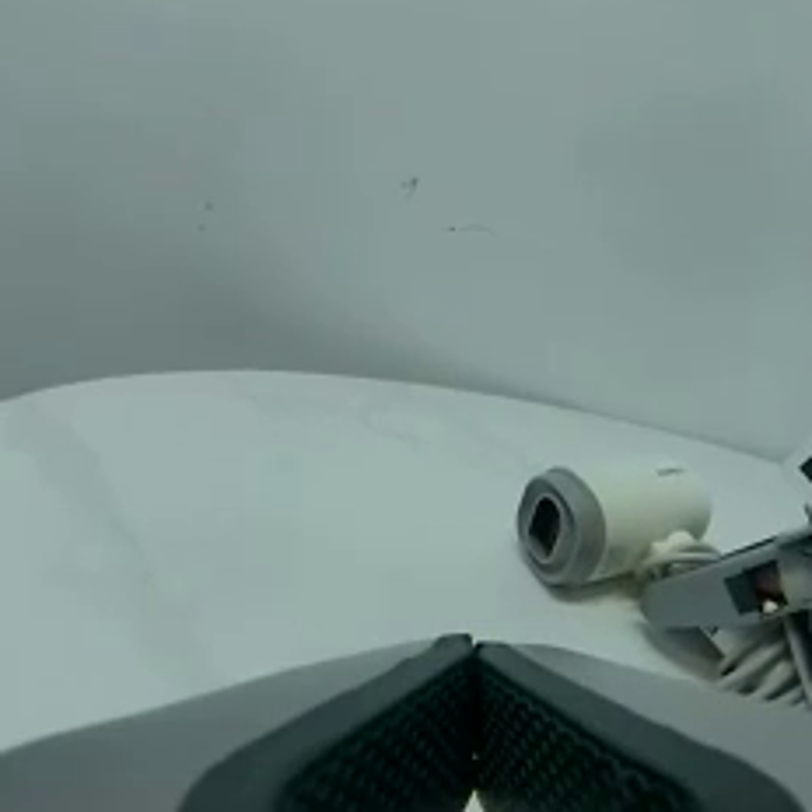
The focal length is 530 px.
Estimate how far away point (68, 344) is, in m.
0.664
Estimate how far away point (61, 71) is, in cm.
54.3
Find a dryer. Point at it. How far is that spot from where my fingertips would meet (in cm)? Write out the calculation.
Where the fingertips would meet: at (500, 624), depth ≈ 11.0 cm
Dryer: at (610, 519), depth ≈ 30.1 cm
Forward = object depth - fingertip depth = 30.1 - 11.0 = 19.1 cm
Right of the fingertips ≈ 7.9 cm
Down from the fingertips ≈ 2.8 cm
Total distance = √(forward² + right² + down²) = √(19.1² + 7.9² + 2.8²) = 20.9 cm
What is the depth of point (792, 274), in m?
0.576
